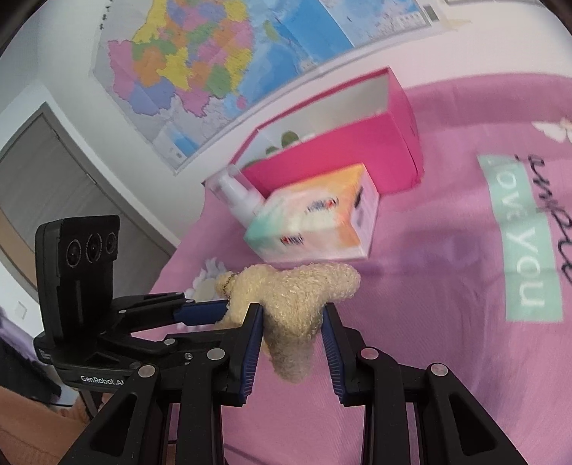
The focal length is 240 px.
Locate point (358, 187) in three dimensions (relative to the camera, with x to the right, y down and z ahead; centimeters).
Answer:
(6.4, -4.1, 20.1)

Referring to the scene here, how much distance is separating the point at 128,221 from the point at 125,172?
0.336 meters

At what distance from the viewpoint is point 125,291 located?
1.183 meters

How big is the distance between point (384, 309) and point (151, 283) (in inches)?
59.59

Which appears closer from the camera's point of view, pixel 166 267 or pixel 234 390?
pixel 234 390

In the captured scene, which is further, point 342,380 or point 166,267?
point 166,267

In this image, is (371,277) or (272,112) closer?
(371,277)

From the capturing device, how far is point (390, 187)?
233 mm

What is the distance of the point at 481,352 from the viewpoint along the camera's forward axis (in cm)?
8.8

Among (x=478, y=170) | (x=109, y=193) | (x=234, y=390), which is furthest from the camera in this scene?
(x=109, y=193)

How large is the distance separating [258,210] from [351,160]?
123 millimetres

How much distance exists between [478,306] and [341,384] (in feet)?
0.377

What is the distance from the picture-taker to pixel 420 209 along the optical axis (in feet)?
0.645

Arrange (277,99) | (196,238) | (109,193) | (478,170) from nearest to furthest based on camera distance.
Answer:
(478,170) → (277,99) → (196,238) → (109,193)

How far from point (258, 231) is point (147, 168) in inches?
37.41

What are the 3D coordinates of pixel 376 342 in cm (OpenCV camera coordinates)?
(6.3, 7.6, 14.2)

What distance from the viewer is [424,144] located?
0.252 metres

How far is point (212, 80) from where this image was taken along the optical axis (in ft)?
1.406

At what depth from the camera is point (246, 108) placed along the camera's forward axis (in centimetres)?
46.3

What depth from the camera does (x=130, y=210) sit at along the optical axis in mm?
1268

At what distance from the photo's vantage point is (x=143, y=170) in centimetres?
94.7

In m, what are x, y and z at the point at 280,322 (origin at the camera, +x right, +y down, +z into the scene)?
(-0.003, 0.042, 0.104)

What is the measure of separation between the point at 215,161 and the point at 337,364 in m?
0.684
